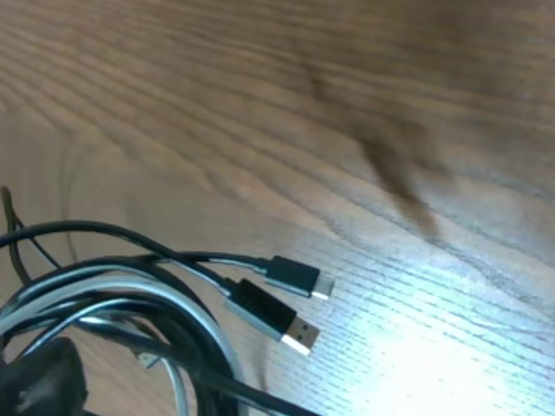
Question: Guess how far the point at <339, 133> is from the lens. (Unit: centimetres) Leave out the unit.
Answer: 26.6

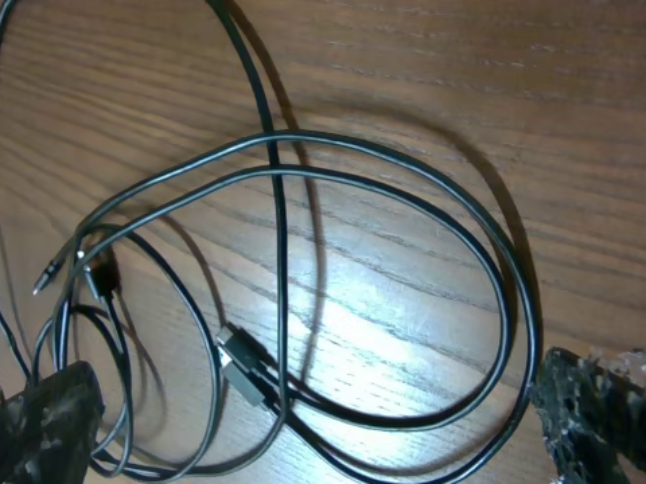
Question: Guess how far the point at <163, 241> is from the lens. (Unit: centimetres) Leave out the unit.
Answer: 24.0

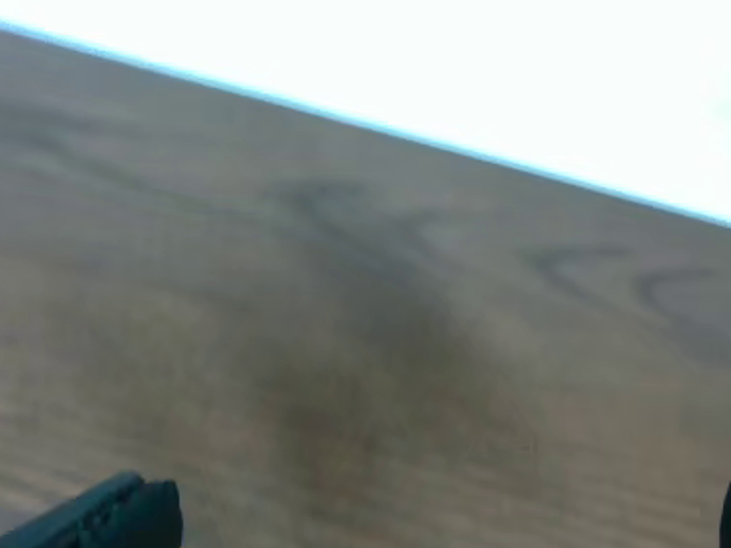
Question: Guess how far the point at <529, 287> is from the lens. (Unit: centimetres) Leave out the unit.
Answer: 48.3

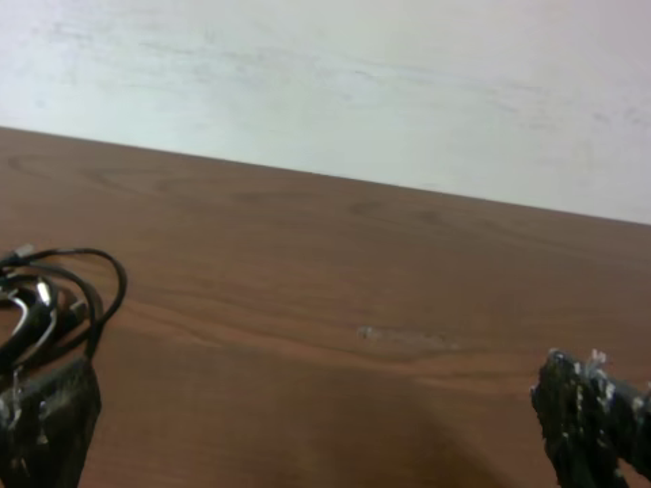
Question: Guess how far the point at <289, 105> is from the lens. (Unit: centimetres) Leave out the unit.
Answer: 57.7

